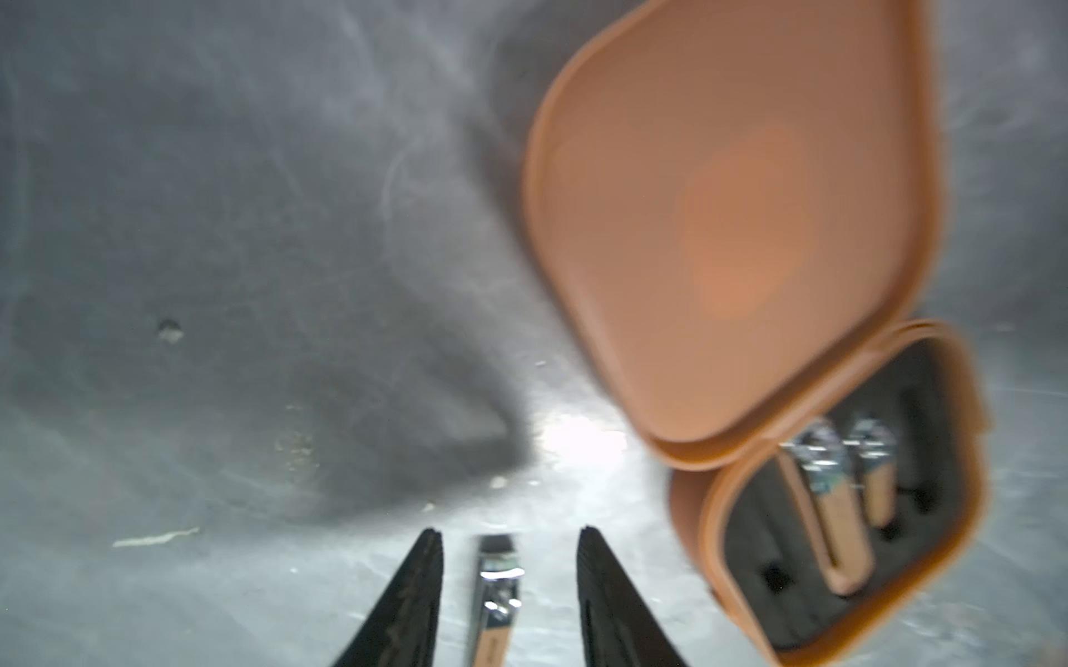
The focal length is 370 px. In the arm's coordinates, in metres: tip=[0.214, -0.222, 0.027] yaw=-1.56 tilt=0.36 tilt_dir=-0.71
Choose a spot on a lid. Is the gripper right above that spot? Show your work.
Lid: pixel (728, 179)
Spot straight below the gripper: (500, 496)
Offset right in the picture ≈ 0.053 m
Offset up in the picture ≈ 0.085 m
Picture right, in the arm's axes = (cos(yaw), sin(yaw)) = (cos(-1.56), sin(-1.56)) = (0.011, -1.000)
Picture up, in the arm's axes = (-sin(yaw), cos(yaw)) = (1.000, 0.011)
Move = offset right × picture right + offset up × picture up = 0.053 × (0.011, -1.000) + 0.085 × (1.000, 0.011) = (0.086, -0.052) m
Goal = tip + move = (0.214, -0.222) + (0.086, -0.052) = (0.300, -0.274) m
Length of the move = √(0.086² + (-0.052)²) = 0.100 m
Lined up (within 0.02 m)? 0.100 ≥ 0.02, so no
